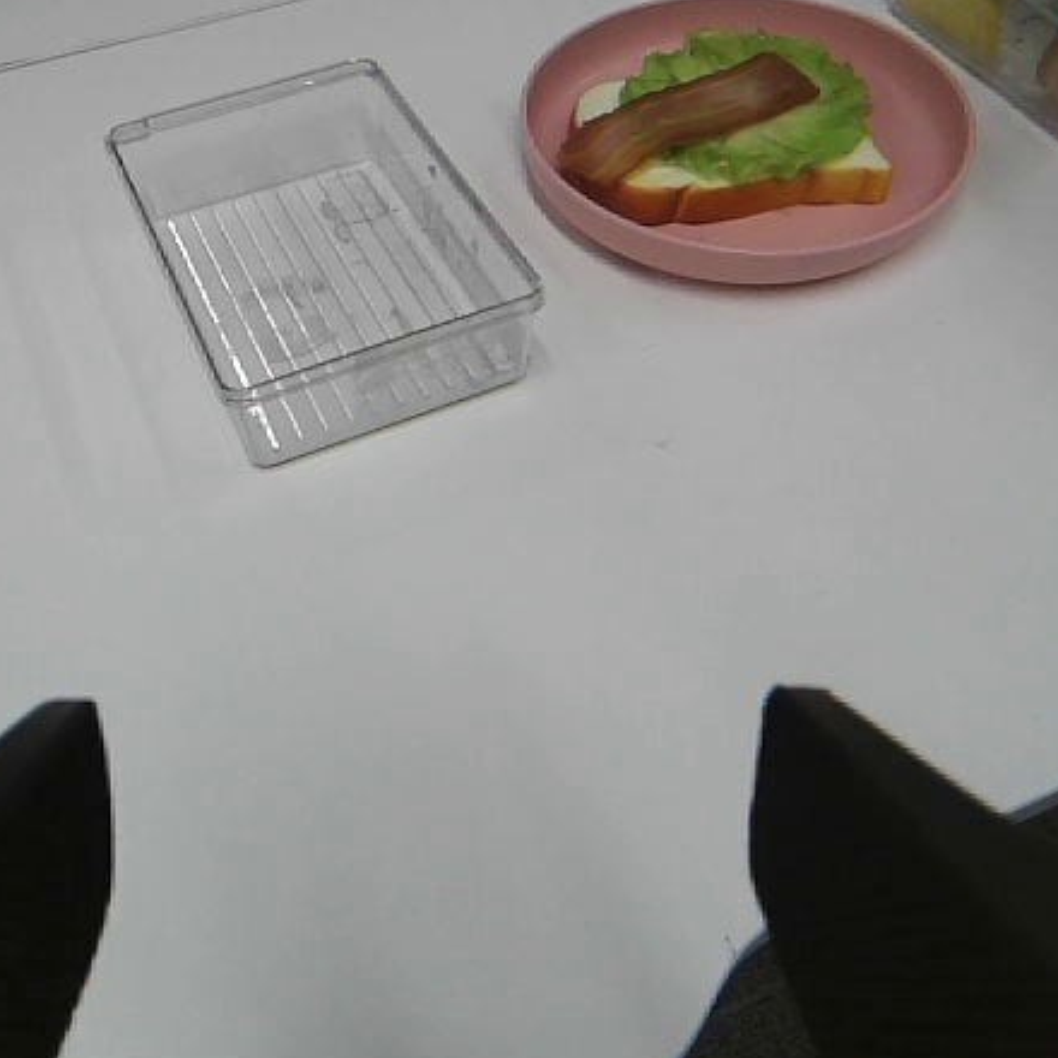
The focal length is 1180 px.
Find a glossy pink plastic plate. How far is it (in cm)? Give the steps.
Position in the image: (924, 126)
Edges: (525, 139), (975, 139)
Size in pixels = 975 − 525 = 450 px
Actual size ≈ 20.3 cm
Depth = focal length × actual size / size in pixels = 1180 × 20.3 / 450 = 53.2 cm
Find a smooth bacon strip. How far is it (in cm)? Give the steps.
Position in the image: (763, 85)
Edges: (559, 168), (797, 69)
Size in pixels = √((797 − 559)² + (168 − 69)²) = 258 px
Actual size ≈ 12.5 cm
Depth = focal length × actual size / size in pixels = 1180 × 12.5 / 258 = 57.2 cm
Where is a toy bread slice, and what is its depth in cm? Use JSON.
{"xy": [657, 193], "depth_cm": 54.1}
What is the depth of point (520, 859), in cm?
36.4
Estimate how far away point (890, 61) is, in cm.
59.2
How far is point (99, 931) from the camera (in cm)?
11.8
